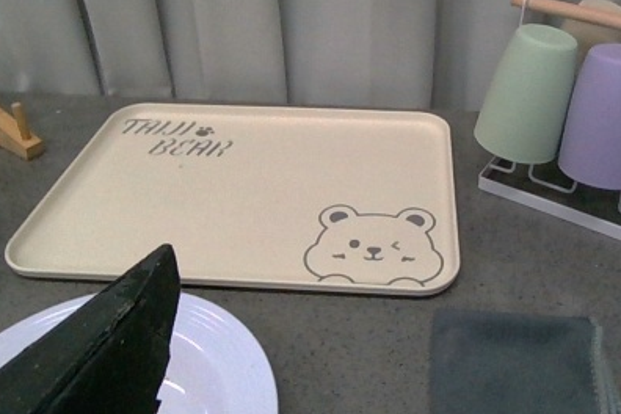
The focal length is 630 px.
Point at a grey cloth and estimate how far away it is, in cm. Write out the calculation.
Pixel: (526, 410)
Endpoints: (430, 399), (618, 399)
Apparent size = 618 - 430 = 188 px
Real size: about 12.3 cm
Distance from the camera = focal length * real size / apparent size = 630 * 12.3 / 188 = 41.2 cm
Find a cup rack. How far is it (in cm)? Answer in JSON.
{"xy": [540, 187], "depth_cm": 61.5}
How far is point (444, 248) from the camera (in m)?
0.545
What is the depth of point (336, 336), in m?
0.461
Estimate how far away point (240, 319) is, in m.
0.476
